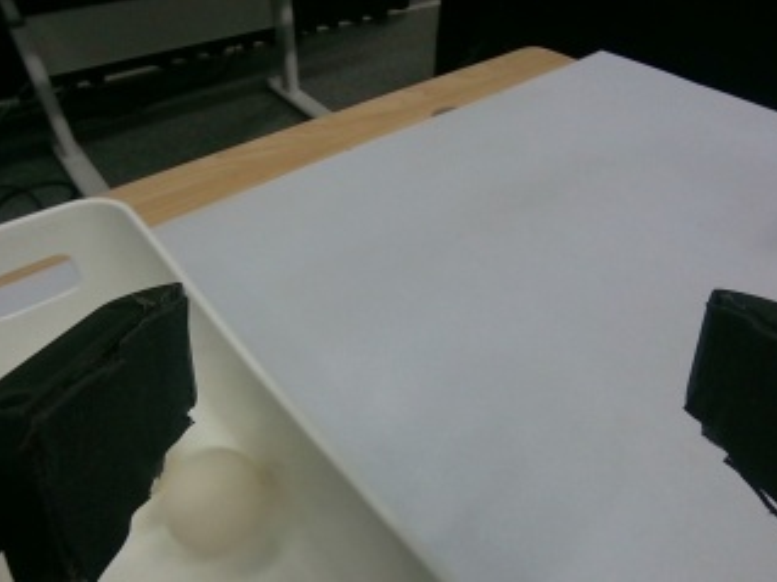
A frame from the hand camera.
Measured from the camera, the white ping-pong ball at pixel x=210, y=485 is 23cm away.
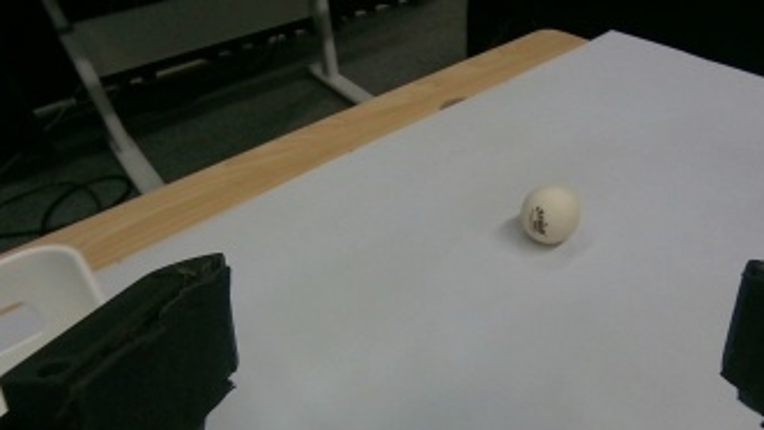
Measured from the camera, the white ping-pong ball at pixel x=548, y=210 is 33cm away.
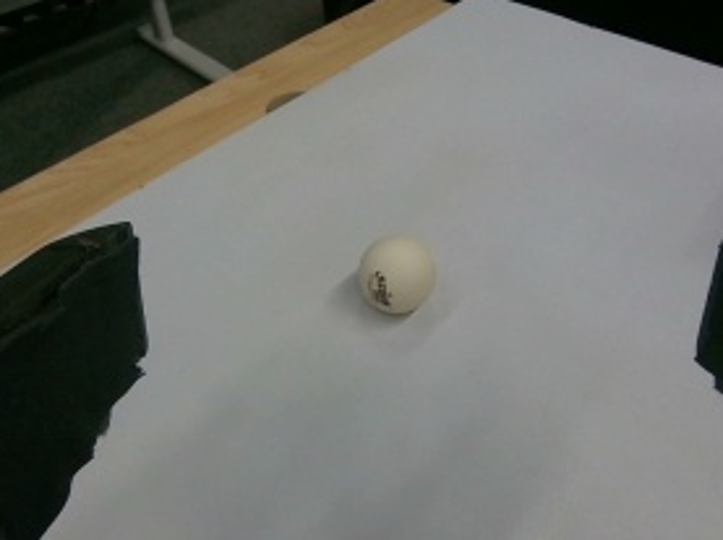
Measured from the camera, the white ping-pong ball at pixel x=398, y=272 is 28cm away.
